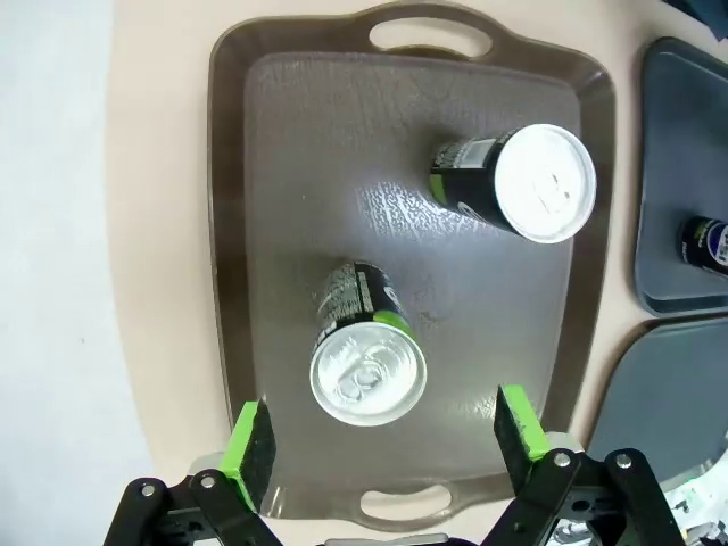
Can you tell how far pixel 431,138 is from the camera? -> 26.9 centimeters.
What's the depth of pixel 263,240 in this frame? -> 27.7 centimeters.
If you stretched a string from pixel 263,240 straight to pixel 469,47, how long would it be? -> 20.0 centimeters.
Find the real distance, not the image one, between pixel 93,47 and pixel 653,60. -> 46.4 centimeters.
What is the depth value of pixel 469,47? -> 25.4 centimeters.
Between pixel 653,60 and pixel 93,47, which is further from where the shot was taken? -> Pixel 653,60.
